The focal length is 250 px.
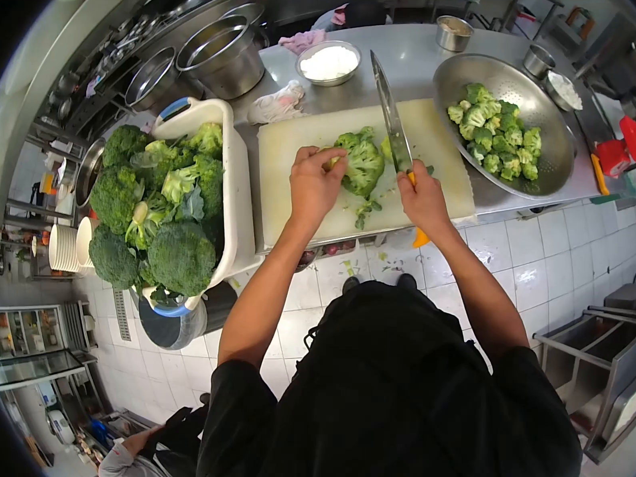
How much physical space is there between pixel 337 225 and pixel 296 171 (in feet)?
0.63

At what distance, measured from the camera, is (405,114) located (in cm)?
48.3

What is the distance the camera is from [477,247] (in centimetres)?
122.0

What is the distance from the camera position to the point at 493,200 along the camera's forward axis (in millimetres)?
489

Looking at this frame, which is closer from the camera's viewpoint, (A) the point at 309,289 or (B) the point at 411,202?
(B) the point at 411,202

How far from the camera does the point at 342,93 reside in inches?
23.49

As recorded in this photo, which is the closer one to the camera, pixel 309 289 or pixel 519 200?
pixel 519 200

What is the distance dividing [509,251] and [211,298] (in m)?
1.77

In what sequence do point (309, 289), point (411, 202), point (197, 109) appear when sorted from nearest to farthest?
point (411, 202) < point (197, 109) < point (309, 289)

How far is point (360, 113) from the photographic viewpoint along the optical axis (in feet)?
1.82

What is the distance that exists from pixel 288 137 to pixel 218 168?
0.679 ft

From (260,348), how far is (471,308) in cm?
33.3

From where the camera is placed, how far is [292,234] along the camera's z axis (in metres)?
0.34

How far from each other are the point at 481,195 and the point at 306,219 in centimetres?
43.8

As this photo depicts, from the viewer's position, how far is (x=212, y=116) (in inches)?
18.32

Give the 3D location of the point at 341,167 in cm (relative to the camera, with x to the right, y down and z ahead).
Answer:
(3.6, -11.1, 37.3)

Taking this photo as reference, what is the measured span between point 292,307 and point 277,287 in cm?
114.2

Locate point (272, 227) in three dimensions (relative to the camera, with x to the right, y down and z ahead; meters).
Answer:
(-0.100, -0.023, 0.530)

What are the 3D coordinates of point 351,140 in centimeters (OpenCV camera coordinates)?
(6.1, -18.2, 43.0)

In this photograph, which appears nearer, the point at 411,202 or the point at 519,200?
the point at 411,202

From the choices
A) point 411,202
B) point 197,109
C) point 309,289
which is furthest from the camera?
point 309,289

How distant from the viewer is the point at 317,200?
0.34 metres

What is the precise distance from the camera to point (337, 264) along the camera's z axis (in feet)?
4.51
